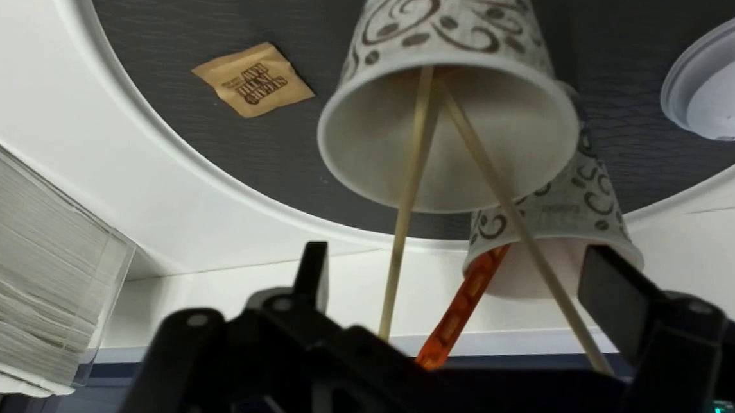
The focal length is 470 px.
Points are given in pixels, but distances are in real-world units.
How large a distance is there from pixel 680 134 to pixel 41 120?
486mm

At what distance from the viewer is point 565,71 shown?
27.2cm

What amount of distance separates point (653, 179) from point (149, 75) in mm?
362

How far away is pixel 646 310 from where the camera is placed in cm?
12.5

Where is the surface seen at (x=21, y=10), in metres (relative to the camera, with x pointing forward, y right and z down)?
(0.292, -0.214, -0.122)

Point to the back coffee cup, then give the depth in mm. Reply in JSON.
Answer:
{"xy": [554, 223], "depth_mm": 215}

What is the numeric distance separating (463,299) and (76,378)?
48.1cm

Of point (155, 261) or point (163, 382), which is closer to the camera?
point (163, 382)

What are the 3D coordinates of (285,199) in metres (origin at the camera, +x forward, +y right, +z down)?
(0.431, -0.075, -0.006)

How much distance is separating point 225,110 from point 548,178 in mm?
237

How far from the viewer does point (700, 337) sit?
98mm

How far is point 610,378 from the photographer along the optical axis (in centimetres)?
9.4

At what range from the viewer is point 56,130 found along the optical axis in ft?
1.326

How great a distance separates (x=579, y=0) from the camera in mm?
233

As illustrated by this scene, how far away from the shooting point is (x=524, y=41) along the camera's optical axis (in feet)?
0.479

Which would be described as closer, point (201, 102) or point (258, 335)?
point (258, 335)

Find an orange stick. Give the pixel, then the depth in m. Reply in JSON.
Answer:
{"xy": [465, 303], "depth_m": 0.257}

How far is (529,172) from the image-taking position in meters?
0.181
